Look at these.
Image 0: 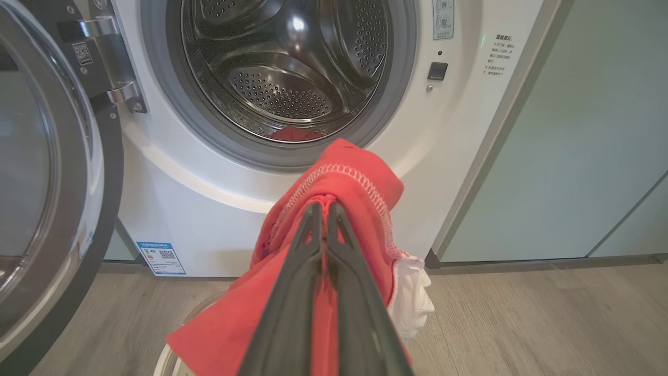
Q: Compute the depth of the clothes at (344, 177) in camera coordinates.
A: about 106 millimetres
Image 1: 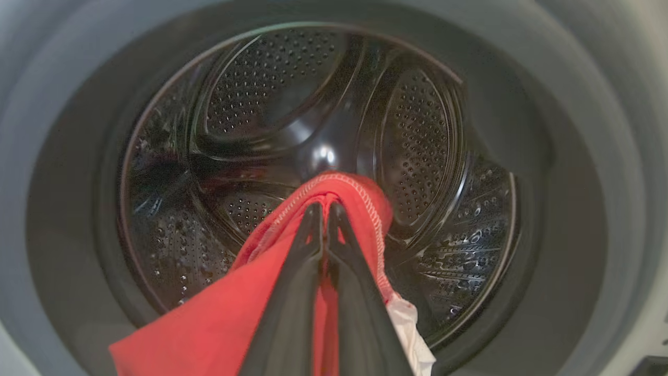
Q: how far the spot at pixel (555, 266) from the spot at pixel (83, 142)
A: about 259 millimetres
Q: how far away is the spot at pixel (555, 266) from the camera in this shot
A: about 138 millimetres
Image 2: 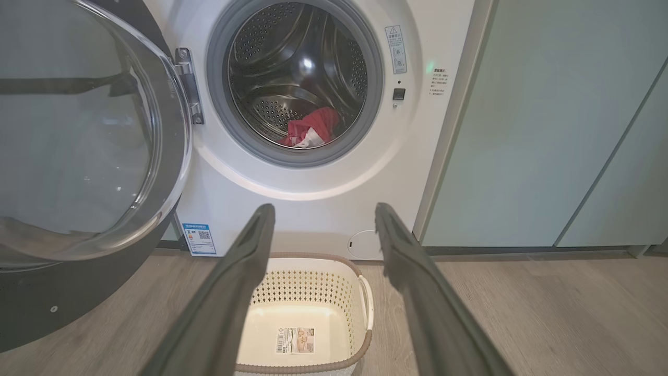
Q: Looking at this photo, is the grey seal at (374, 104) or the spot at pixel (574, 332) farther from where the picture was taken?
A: the spot at pixel (574, 332)
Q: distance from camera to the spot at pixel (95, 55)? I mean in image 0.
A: about 264 millimetres
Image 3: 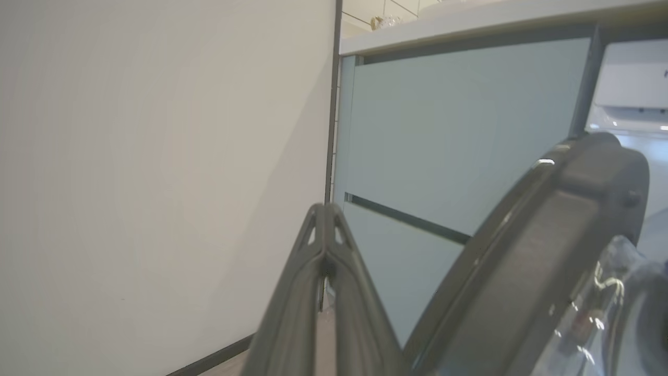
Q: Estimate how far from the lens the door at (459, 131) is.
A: about 513 millimetres
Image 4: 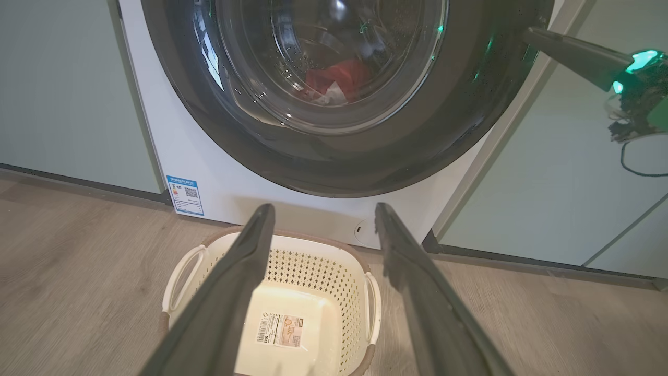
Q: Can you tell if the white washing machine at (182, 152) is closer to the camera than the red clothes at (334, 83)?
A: no
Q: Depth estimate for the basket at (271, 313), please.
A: about 496 millimetres
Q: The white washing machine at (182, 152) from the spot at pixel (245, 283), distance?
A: about 511 millimetres
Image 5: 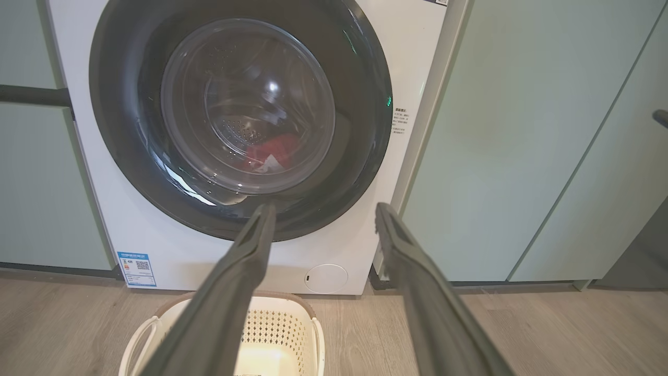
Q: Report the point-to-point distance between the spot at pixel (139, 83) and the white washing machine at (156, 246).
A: about 348 millimetres
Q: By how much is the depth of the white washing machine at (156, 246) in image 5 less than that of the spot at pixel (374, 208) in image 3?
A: 164 millimetres
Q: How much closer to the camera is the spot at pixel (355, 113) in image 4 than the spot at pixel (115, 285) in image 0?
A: 152 millimetres
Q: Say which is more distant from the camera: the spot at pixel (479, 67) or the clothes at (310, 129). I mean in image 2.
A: the clothes at (310, 129)
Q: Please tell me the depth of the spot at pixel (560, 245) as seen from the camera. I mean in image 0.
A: about 580 millimetres
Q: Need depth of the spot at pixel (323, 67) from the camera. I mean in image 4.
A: about 403 millimetres
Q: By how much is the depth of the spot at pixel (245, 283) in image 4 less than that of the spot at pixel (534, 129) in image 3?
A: 339 millimetres
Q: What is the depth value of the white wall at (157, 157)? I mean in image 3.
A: about 568 millimetres
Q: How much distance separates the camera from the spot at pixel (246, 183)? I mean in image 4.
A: about 538 millimetres
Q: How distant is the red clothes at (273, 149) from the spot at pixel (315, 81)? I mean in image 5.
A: about 155 millimetres
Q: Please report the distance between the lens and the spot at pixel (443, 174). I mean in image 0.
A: about 415 millimetres
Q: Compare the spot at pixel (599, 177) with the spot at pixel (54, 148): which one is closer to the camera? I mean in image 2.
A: the spot at pixel (54, 148)
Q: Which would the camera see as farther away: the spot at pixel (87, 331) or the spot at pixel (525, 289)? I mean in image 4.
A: the spot at pixel (525, 289)
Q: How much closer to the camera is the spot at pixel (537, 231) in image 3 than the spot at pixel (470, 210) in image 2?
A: 500 millimetres
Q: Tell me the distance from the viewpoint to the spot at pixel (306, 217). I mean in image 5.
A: about 504 millimetres
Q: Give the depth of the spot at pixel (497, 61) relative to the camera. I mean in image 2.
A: about 456 millimetres
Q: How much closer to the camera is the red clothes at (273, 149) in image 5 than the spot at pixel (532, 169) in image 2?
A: 88 millimetres
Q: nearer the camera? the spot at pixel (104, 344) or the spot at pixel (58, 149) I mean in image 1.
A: the spot at pixel (58, 149)
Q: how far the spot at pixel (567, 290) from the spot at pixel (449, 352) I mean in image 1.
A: about 107 millimetres
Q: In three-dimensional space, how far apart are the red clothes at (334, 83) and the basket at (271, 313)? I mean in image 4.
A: about 440 millimetres
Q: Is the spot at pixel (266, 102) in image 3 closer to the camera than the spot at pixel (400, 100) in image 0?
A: no
